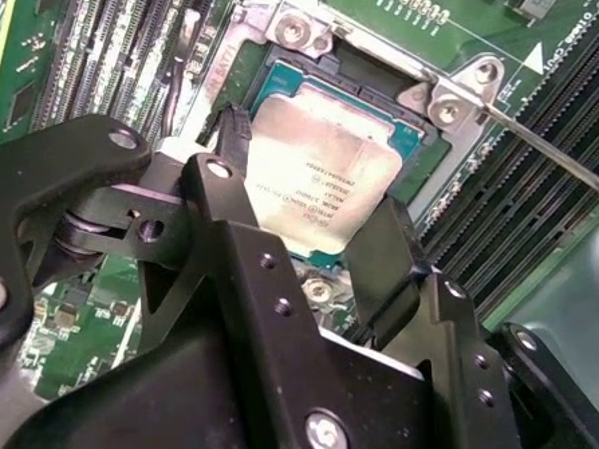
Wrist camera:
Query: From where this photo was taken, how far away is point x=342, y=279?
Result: 17.7 cm.
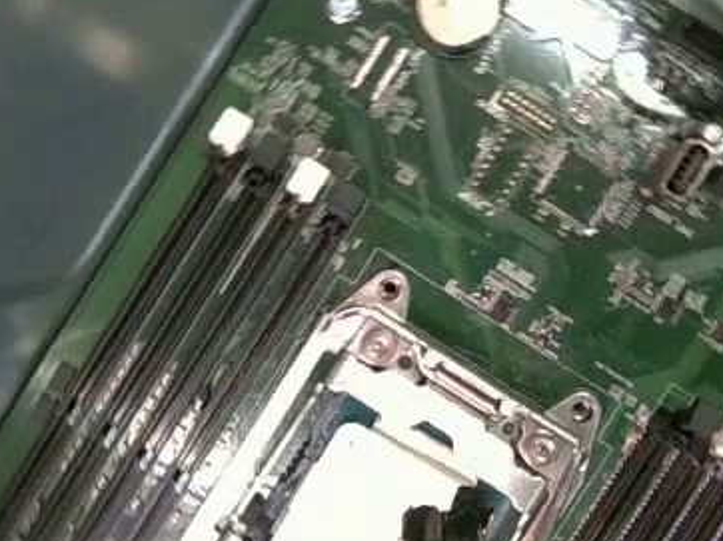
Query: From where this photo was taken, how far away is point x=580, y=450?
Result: 19.4 cm.
